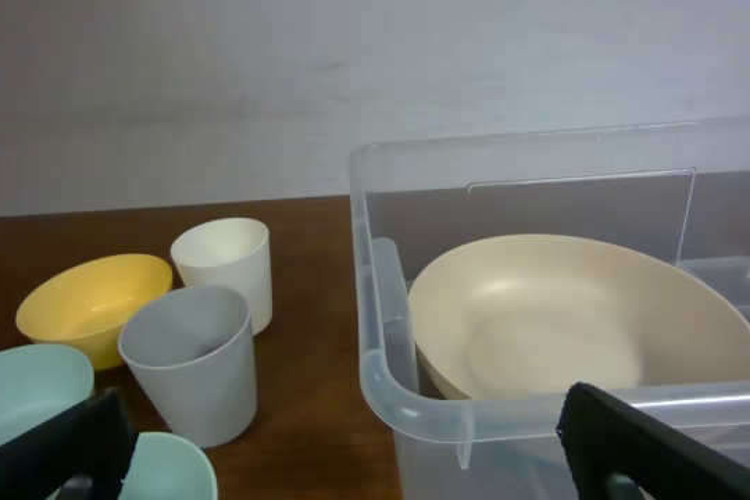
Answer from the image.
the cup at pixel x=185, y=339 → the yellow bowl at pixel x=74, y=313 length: 16.8 cm.
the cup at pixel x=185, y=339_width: 6.7 cm.
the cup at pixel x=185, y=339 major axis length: 9.9 cm.
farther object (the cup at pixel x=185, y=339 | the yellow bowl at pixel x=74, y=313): The yellow bowl.
